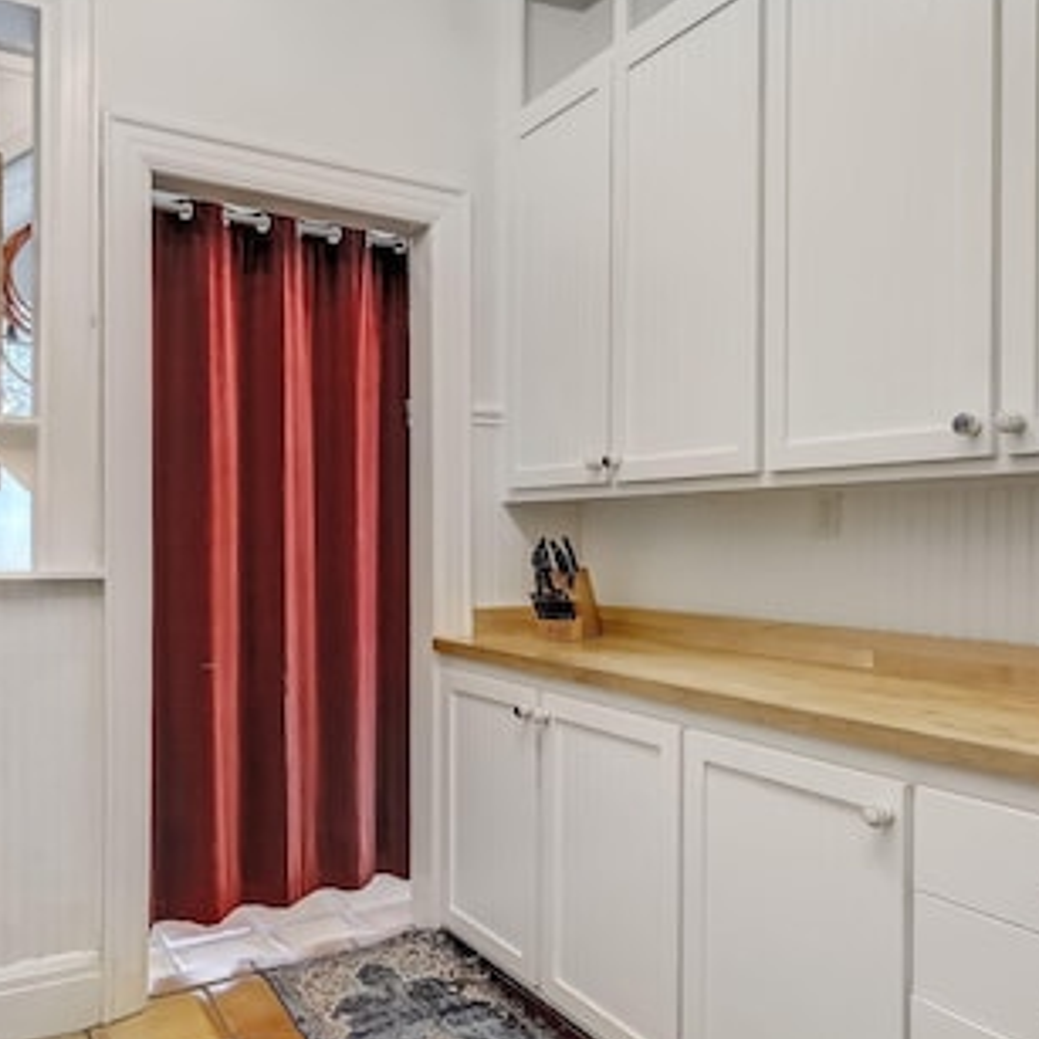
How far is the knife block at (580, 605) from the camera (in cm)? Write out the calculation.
Edge pixels: (585, 567), (585, 640)
Physical span ≈ 19.7 cm
Span in the image = 640 − 567 = 73 px
Focal length ≈ 920 px
Depth = focal length × physical span / span in the image = 920 × 19.7 / 73 = 248.3 cm
